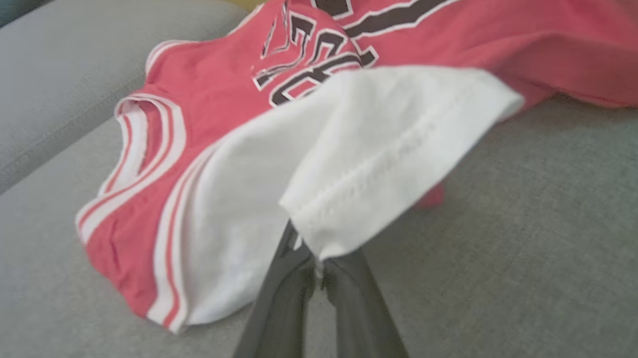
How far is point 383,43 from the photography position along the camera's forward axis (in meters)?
0.181

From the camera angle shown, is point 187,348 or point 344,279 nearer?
point 344,279

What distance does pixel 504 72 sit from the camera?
0.143 metres

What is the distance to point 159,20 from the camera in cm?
53.3

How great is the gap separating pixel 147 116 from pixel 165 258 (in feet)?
0.523

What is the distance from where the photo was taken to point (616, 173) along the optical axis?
13.1cm

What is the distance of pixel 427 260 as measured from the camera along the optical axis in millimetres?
124

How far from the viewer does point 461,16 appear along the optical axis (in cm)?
16.7

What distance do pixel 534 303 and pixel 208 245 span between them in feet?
0.391

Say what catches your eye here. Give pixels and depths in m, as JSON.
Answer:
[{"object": "pinched sleeve", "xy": [381, 143], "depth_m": 0.084}]

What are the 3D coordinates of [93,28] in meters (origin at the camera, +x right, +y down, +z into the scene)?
(-0.422, -0.283, 0.574)

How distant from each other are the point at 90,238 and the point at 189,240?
74mm

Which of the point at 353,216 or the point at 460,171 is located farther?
the point at 460,171

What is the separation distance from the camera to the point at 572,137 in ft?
0.478

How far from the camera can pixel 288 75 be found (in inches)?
6.81

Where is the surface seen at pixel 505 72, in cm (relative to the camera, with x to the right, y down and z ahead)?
(8.5, -4.9, 14.2)

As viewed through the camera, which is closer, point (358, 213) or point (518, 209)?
point (358, 213)

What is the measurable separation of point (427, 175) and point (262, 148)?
53mm
